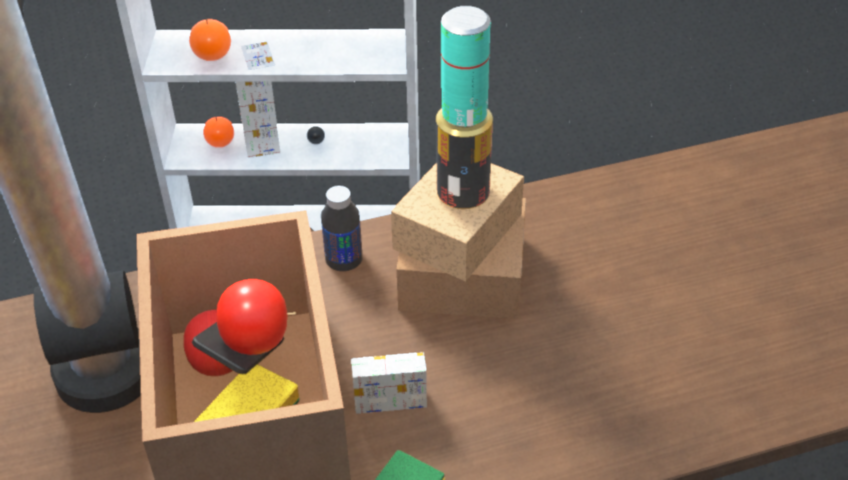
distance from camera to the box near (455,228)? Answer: Roughly 137cm.
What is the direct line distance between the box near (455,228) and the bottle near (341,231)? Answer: Roughly 18cm.
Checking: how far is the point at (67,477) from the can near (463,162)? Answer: Roughly 58cm.
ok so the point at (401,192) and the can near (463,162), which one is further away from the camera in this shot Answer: The point at (401,192).
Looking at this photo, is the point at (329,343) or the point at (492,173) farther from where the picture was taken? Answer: The point at (492,173).
